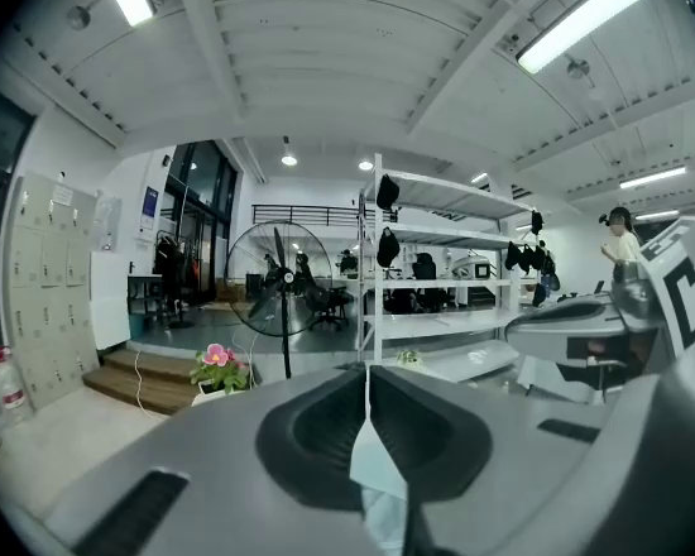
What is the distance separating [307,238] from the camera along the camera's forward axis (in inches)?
55.15

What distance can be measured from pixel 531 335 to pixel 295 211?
7516mm

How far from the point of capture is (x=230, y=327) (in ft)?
8.459

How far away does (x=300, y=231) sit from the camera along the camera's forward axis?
133.5cm

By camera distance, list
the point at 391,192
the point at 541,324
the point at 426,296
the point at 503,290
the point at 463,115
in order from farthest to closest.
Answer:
the point at 426,296 > the point at 503,290 > the point at 463,115 > the point at 391,192 > the point at 541,324

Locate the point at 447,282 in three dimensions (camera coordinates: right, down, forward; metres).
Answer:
(0.786, 0.037, 1.373)

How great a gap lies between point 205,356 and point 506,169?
3730 mm

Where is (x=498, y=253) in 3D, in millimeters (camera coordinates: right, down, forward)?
(2064, -336, 2146)

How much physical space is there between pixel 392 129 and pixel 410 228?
148.2 cm

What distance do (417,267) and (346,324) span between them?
1427 mm

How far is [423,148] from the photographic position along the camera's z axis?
1.972m

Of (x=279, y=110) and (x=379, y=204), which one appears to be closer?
(x=379, y=204)

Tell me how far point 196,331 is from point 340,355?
205.0 cm

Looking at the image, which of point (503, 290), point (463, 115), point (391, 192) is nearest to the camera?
point (391, 192)

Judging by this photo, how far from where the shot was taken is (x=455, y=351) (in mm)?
1944

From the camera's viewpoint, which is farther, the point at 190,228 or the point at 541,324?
the point at 190,228

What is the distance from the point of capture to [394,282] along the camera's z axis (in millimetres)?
1304

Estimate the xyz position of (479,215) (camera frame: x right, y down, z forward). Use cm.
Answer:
(168.2, -80.8, 204.2)

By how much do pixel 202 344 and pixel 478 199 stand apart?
335.1 centimetres

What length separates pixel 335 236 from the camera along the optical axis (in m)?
7.006

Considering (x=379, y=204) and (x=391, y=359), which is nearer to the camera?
(x=379, y=204)

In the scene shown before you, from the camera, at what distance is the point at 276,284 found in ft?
4.026

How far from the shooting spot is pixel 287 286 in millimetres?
1306
